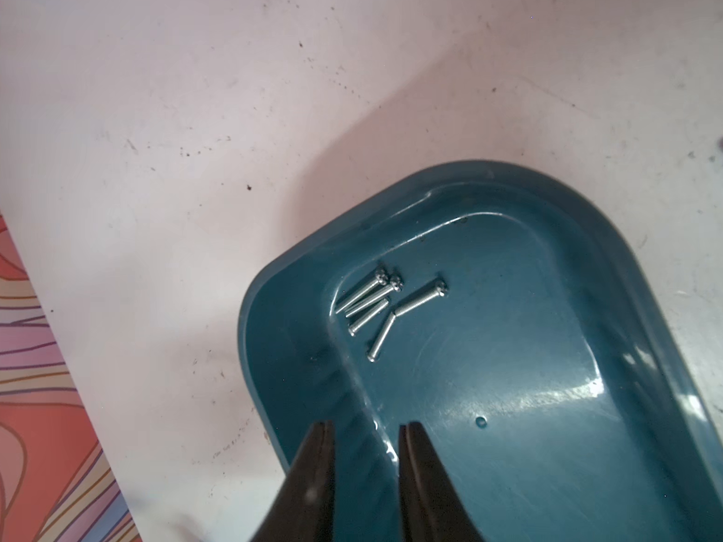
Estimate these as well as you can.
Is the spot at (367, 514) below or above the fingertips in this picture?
Below.
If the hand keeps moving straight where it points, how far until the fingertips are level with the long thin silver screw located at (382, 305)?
3.8 in.
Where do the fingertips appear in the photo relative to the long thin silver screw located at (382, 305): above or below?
Below.
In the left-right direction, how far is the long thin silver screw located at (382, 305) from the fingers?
Right by 0.1 in.
